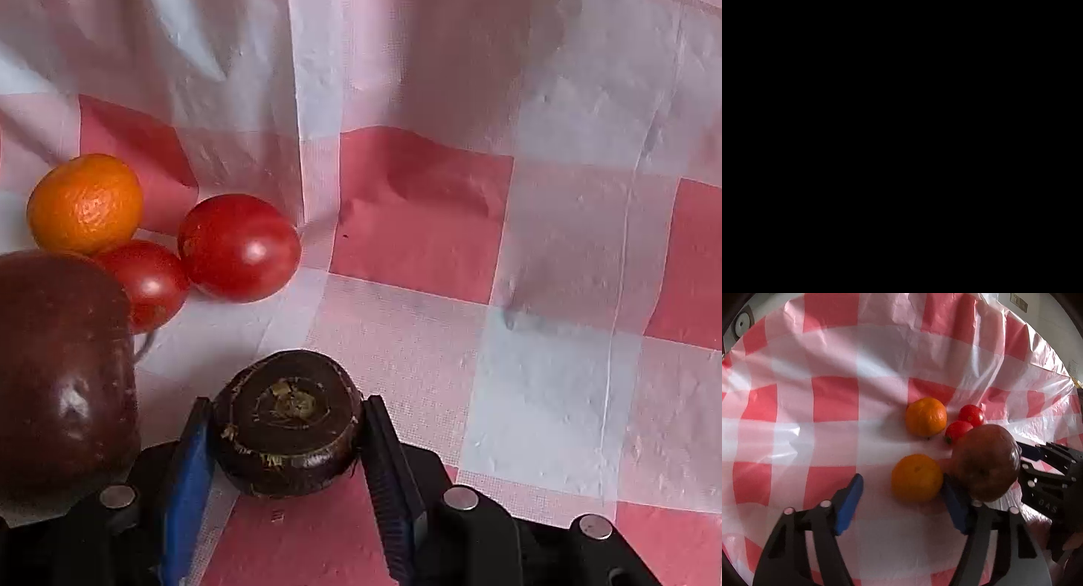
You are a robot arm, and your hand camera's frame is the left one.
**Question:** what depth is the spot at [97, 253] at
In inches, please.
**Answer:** around 5.5 inches

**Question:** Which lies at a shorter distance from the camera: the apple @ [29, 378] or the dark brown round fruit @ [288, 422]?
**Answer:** the apple

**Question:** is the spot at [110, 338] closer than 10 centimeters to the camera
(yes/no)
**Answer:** yes

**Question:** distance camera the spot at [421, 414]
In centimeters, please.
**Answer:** around 13.3 centimeters

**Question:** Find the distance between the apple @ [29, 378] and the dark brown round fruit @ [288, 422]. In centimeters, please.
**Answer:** around 5.9 centimeters

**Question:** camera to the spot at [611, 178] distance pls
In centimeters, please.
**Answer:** around 11.7 centimeters

